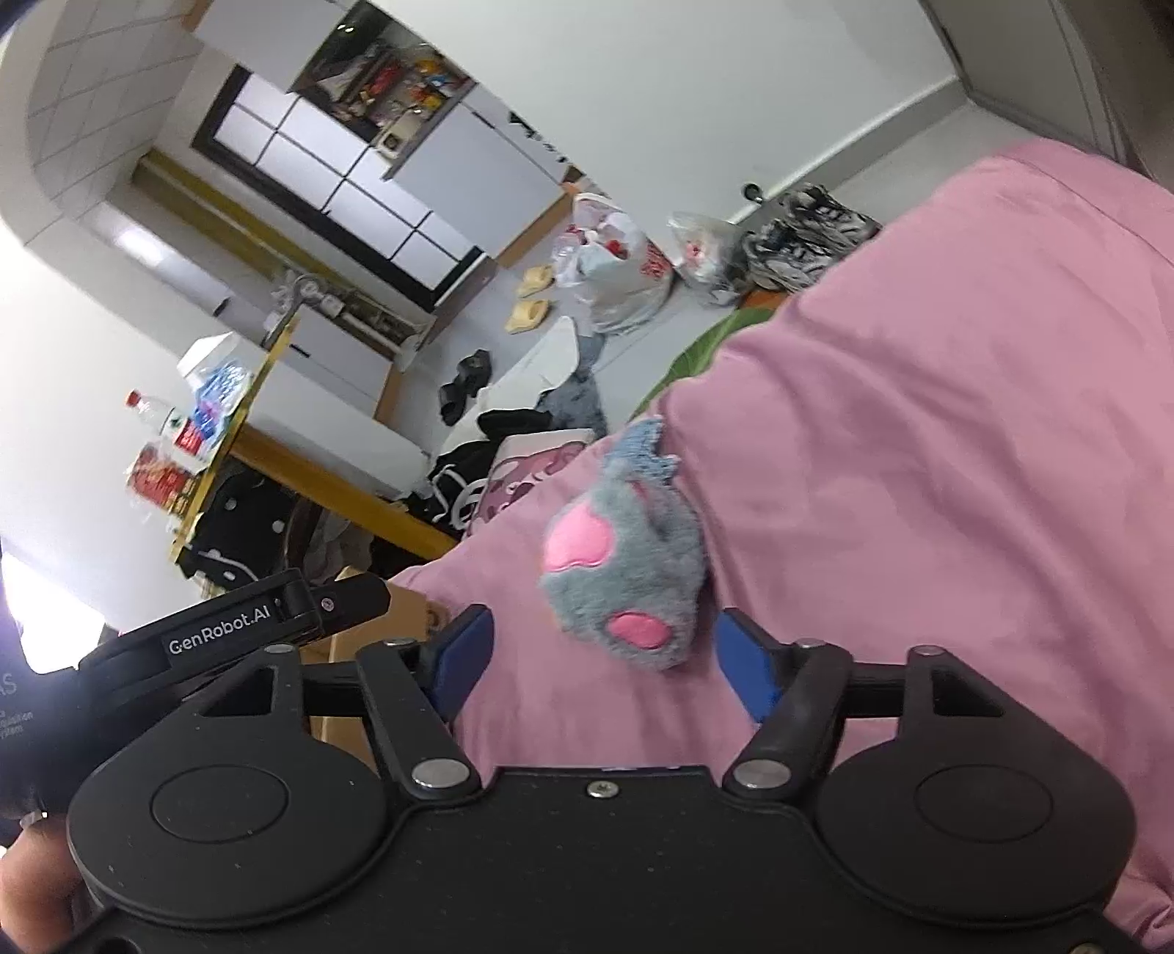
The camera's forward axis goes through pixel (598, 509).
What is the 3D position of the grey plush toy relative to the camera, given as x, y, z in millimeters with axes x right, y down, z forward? (8, 31, 235)
